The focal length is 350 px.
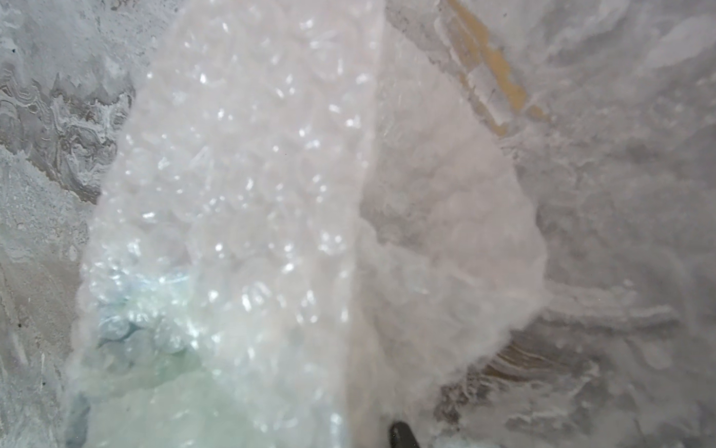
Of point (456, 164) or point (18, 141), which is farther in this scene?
point (18, 141)

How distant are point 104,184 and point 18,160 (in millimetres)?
128

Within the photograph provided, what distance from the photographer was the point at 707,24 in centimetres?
8.6

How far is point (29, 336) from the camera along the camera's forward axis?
259 mm

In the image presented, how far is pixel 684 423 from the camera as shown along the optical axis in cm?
8.3

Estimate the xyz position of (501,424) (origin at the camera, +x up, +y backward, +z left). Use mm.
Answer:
(-58, -103, -44)

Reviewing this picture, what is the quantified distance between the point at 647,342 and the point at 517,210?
0.149ft

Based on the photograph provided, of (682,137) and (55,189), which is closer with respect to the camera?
(682,137)

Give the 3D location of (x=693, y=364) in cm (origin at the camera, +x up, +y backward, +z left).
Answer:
(-3.3, -8.3, -8.3)

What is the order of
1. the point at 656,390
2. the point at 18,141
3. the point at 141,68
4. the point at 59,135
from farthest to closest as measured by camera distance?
the point at 18,141
the point at 59,135
the point at 141,68
the point at 656,390

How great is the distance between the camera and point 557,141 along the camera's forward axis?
0.10 m

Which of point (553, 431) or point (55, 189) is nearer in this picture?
point (553, 431)

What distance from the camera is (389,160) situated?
0.12 m

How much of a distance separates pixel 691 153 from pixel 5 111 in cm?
42.5

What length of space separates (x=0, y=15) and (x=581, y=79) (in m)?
0.42

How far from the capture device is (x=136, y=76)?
198mm

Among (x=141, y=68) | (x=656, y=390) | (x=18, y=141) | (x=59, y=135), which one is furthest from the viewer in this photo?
(x=18, y=141)

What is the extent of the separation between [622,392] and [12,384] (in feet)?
1.33

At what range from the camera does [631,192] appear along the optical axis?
0.09 m

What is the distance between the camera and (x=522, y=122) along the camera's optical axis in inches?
4.10

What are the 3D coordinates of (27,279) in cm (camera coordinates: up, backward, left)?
(-4.1, -26.2, 25.4)

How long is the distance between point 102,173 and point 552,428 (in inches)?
10.09

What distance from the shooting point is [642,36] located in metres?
0.09
